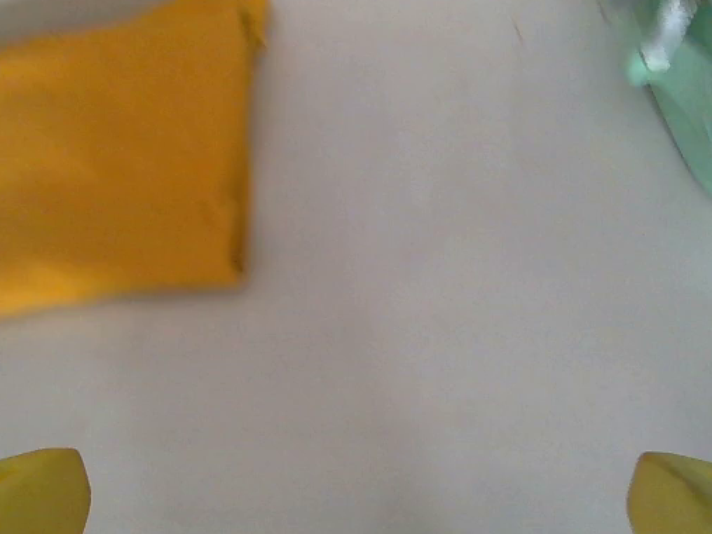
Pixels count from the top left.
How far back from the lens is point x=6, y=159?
36.2 cm
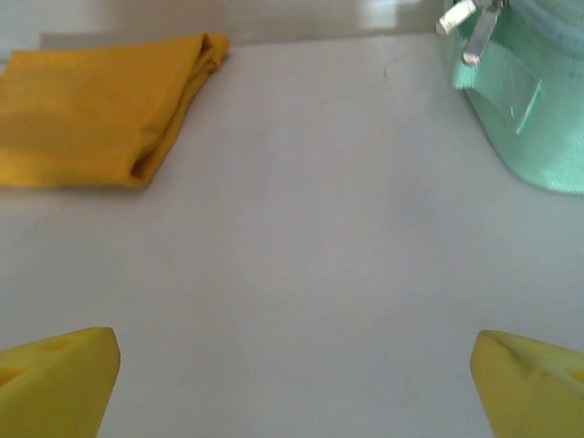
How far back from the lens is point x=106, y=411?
16.2 cm
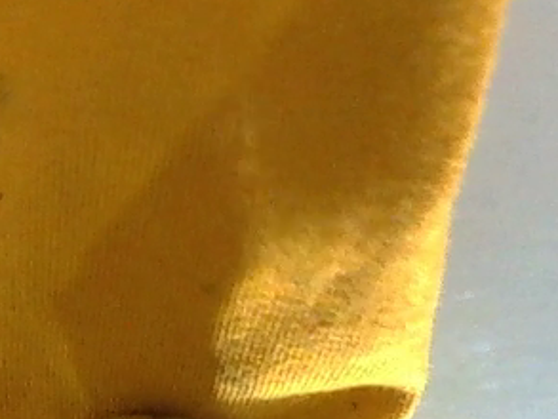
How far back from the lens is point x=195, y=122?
7.5 cm
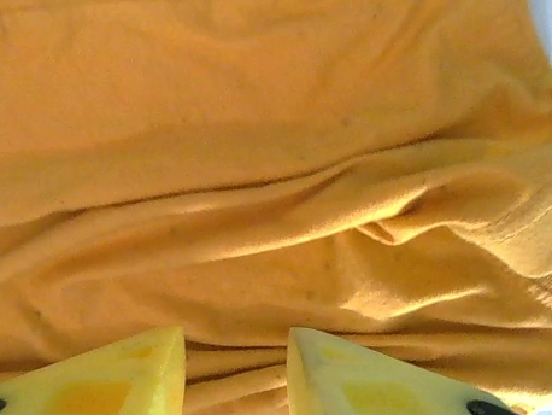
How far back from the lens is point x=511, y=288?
20.6 cm
